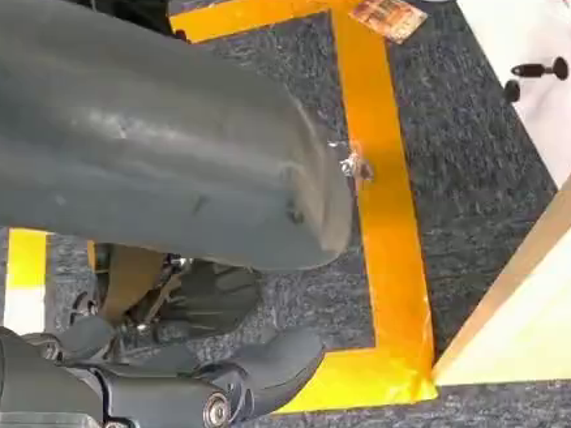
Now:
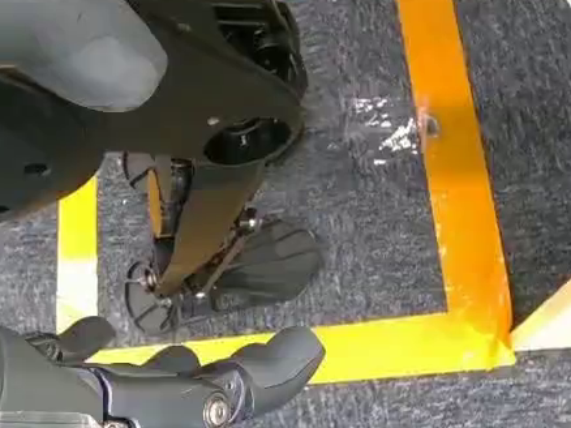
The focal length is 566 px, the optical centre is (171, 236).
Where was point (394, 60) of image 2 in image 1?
[332, 106]
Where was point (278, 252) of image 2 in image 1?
[219, 286]
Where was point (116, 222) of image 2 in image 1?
[65, 253]
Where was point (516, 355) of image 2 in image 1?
[438, 390]
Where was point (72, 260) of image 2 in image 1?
[20, 288]
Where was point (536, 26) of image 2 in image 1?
[460, 81]
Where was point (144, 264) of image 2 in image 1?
[88, 295]
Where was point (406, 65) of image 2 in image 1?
[343, 112]
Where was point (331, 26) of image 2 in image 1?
[276, 71]
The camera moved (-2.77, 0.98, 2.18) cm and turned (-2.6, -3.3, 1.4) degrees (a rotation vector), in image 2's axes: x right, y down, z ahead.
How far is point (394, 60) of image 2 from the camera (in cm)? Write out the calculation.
In image 1: (332, 106)
Lens distortion: small
With the camera's turn undone = (332, 106) rotated by (2.6, 3.3, -1.4) degrees = (366, 72)
Parallax in x = 366 − 394 = -28 px
Pixels from centre = 366 − 171 = 195 px
Depth = (focal length × move right − pixels from centre × move ahead) ÷ parallax = (566 × (-2.77) − 195 × 2.18) ÷ (-28) = (-1567.82 − 425.1) ÷ (-28) = -1992.92 ÷ (-28) = 71.2 cm
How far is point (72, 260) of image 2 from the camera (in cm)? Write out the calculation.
In image 1: (20, 288)
Lens distortion: small
With the camera's turn undone = (20, 288) rotated by (2.6, 3.3, -1.4) degrees = (56, 265)
Parallax in x = 56 − 72 = -16 px
Pixels from centre = 56 − 171 = -115 px
Depth = (focal length × move right − pixels from centre × move ahead) ÷ parallax = (566 × (-2.77) − (-115) × 2.18) ÷ (-16) = (-1567.82 − (-250.7)) ÷ (-16) = -1317.12 ÷ (-16) = 82.3 cm
